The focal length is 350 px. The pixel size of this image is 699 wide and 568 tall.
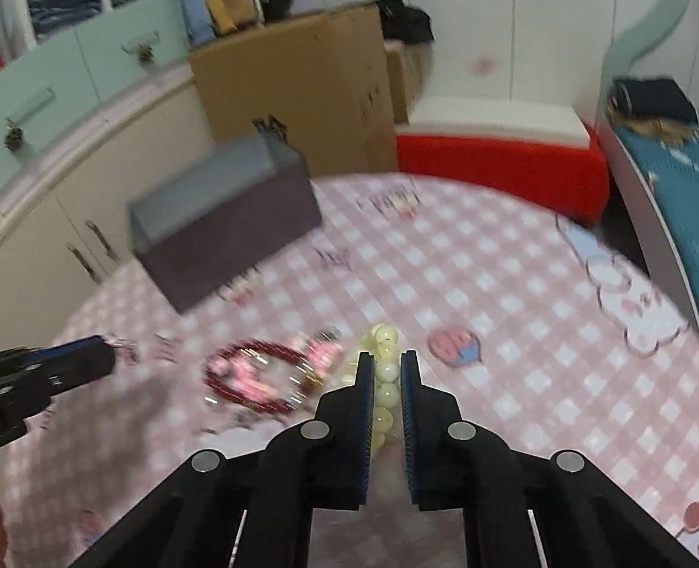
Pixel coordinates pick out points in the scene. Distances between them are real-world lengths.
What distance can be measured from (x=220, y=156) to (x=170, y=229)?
4.33 inches

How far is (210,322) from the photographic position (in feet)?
0.802

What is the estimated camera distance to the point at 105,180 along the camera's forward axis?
25.38 inches

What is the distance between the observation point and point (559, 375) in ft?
0.540

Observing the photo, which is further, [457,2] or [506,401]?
[457,2]

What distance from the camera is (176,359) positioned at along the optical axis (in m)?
0.228

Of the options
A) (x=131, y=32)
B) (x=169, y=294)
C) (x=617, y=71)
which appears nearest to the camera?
(x=169, y=294)

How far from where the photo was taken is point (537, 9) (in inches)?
33.68

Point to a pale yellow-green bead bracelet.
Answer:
[387,377]

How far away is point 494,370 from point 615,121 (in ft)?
4.138

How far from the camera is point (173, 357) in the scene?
23.0 cm

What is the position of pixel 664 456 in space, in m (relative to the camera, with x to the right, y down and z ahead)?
(0.161, 0.094, 0.113)

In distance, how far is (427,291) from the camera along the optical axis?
0.735ft

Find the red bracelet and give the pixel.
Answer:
(261, 377)

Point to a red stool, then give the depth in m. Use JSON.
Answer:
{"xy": [501, 165], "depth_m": 1.061}

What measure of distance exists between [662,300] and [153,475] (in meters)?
0.351

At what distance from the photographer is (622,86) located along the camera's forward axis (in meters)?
0.787

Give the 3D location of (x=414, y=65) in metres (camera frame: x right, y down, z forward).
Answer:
(0.221, -0.803, 1.108)

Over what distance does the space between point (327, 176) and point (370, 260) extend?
706mm

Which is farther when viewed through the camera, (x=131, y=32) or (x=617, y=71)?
(x=617, y=71)
